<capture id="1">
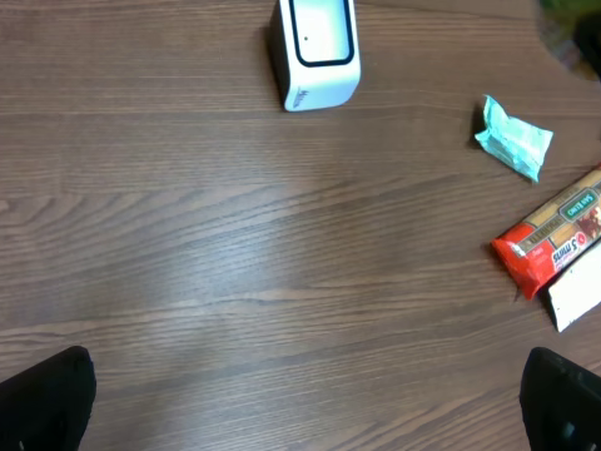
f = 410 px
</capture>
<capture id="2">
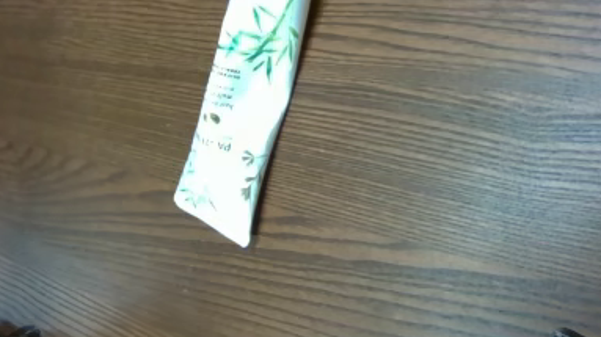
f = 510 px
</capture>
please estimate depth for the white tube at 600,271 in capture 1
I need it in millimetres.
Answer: 559 millimeters.
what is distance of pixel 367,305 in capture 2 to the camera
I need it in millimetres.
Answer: Roughly 324 millimeters from the viewpoint.
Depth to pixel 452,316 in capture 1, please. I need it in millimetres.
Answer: Its depth is about 512 millimeters.
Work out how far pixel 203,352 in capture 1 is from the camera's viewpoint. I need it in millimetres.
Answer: It's about 417 millimeters away.
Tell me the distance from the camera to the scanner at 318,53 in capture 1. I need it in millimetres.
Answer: That's 450 millimeters.
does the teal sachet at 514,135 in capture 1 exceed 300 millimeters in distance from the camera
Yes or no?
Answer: Yes
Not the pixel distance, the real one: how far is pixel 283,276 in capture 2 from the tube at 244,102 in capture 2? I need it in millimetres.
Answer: About 124 millimeters, straight-line.
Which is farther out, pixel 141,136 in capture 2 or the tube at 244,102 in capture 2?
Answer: Probably pixel 141,136 in capture 2.
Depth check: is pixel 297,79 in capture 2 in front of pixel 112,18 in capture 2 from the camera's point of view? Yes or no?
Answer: Yes
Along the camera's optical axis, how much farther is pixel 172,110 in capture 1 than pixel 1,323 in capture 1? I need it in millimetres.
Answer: 88 millimeters farther.
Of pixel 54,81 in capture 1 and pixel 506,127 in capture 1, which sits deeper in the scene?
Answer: Pixel 506,127 in capture 1, it's more distant.
